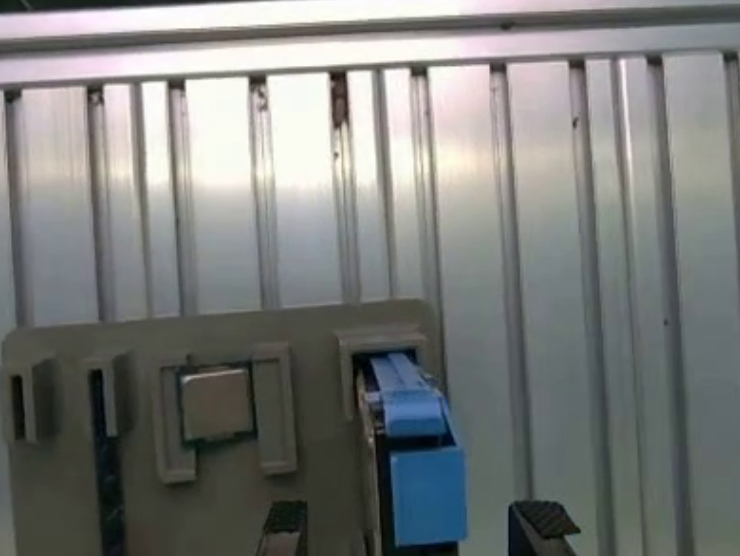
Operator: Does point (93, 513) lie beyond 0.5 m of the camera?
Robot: No.
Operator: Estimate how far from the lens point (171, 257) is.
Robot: 0.368 m.
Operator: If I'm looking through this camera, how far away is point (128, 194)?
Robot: 0.367 m.
